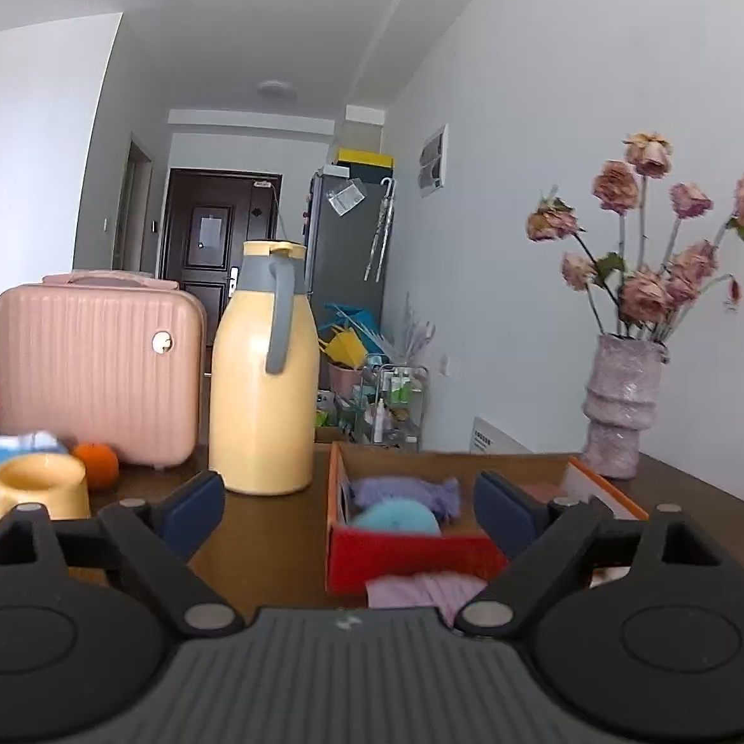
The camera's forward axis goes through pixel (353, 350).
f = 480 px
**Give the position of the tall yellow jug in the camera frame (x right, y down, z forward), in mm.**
-96, -21, 538

